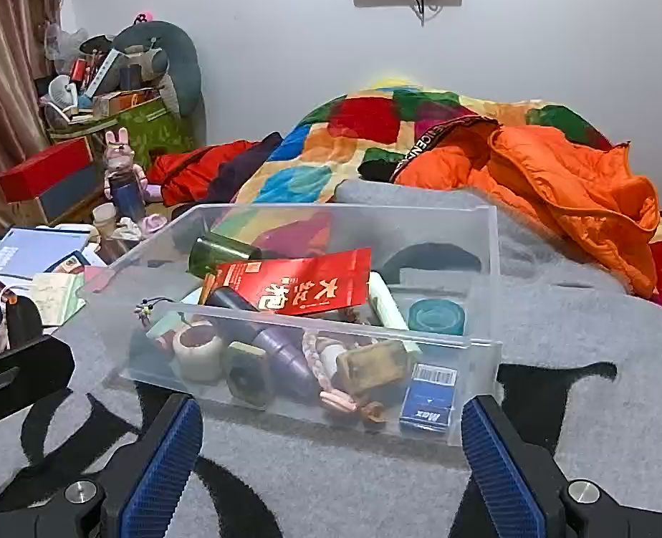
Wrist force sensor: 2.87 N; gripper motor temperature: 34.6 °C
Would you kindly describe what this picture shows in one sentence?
A robot gripper is in front of a clear bin of assorted small items on a grey and black bedspread, with a colourful quilt, an orange jacket and a cluttered corner behind it.
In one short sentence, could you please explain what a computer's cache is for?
A cache keeps frequently used data close at hand so it can be accessed more quickly.
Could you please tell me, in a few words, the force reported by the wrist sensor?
It is 2.87 N.
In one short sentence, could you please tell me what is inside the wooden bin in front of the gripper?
The bin is actually clear plastic, and it holds assorted small items, including a red packet.
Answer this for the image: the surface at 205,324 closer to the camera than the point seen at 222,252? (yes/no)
Yes
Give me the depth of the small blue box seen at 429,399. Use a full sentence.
From the viewpoint of this photo, the small blue box seen at 429,399 is 203 millimetres away.
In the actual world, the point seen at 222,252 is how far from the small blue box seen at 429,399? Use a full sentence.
distance from the point seen at 222,252 to the small blue box seen at 429,399 is roughly 219 millimetres
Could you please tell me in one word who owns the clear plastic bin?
Unknown
